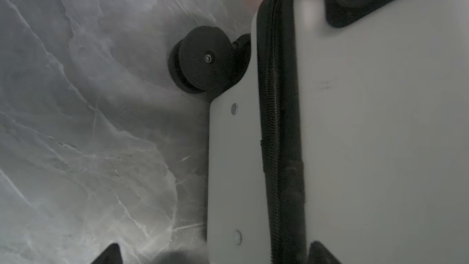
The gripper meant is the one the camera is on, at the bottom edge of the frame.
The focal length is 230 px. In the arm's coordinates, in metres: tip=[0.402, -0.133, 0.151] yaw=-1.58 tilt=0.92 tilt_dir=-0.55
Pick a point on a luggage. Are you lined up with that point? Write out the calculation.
Luggage: at (402, 129)
Where the gripper would land if lowered vertically: (131, 226)
Error right in the image ≈ 0.074 m
Error up in the image ≈ 0.051 m
Image right, in the arm's axes = (cos(yaw), sin(yaw)) = (cos(-1.58), sin(-1.58)) = (-0.009, -1.000)
Image up, in the arm's axes = (-sin(yaw), cos(yaw)) = (1.000, -0.009)
Move = error right × image right + error up × image up = 0.074 × (-0.009, -1.000) + 0.051 × (1.000, -0.009) = (0.050, -0.074) m
New position = tip + move = (0.402, -0.133) + (0.050, -0.074) = (0.452, -0.207) m
Length of the move = √(0.050² + (-0.074)²) = 0.089 m
Lined up (within 0.02 m)? 0.089 ≥ 0.02, so no
